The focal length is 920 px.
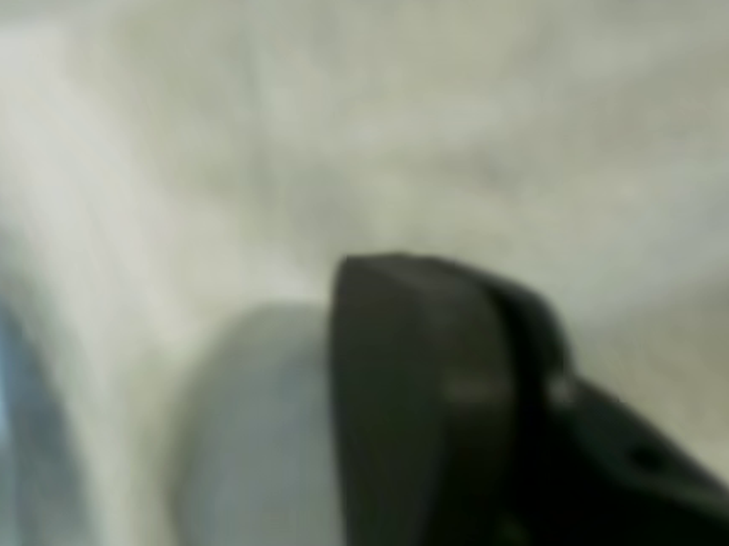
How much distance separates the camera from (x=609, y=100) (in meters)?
0.130

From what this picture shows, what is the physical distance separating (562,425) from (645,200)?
0.057 meters

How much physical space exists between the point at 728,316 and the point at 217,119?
71 millimetres

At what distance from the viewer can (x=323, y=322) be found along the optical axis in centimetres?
12.6

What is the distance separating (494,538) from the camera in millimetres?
84

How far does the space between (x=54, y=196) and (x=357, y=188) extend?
4.1cm

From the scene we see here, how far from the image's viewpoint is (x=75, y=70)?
0.123 m

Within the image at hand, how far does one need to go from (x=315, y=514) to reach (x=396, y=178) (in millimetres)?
46

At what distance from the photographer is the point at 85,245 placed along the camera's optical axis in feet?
0.363

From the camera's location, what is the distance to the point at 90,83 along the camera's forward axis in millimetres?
123

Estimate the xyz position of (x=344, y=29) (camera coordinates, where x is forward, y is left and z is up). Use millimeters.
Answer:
(127, 4, 32)

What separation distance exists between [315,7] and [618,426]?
0.231 feet

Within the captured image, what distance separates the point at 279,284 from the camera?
0.127 metres

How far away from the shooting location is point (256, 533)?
118 mm

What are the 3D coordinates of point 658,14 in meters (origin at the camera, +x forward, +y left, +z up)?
(0.130, -0.035, 0.032)

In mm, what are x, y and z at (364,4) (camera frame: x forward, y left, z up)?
(127, 1, 35)

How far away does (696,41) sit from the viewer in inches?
5.14
